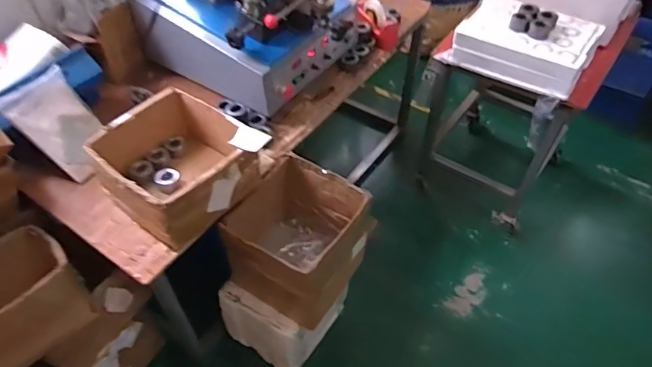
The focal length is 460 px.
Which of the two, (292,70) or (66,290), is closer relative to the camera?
(66,290)

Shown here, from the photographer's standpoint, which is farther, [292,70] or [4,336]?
[292,70]

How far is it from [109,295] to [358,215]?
2.303ft

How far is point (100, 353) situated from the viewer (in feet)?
3.999

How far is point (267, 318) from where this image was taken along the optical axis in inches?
53.57

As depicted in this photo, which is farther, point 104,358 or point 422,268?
point 422,268

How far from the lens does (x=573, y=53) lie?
4.527 feet

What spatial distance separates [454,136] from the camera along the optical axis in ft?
8.035

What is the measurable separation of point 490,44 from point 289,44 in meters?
0.625

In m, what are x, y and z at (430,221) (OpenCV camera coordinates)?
(0.460, 0.173, 2.053)

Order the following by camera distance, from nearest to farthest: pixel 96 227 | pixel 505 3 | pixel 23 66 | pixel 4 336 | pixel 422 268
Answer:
pixel 4 336, pixel 96 227, pixel 23 66, pixel 505 3, pixel 422 268

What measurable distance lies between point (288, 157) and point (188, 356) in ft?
2.627

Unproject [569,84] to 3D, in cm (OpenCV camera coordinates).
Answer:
(69.9, -28.0, 138.2)

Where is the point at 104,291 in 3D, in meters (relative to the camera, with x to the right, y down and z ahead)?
(-0.598, 0.291, 1.189)

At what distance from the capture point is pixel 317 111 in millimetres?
1452

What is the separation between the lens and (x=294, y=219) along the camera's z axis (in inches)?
58.70

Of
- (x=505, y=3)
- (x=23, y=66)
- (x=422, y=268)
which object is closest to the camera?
(x=23, y=66)

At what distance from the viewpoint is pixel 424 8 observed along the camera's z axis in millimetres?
1873

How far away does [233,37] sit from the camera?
1.263 meters

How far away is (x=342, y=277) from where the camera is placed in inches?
51.41

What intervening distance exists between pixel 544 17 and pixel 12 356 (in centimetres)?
170.9

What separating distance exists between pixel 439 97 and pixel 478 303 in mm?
769

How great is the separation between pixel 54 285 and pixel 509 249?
1.700 m
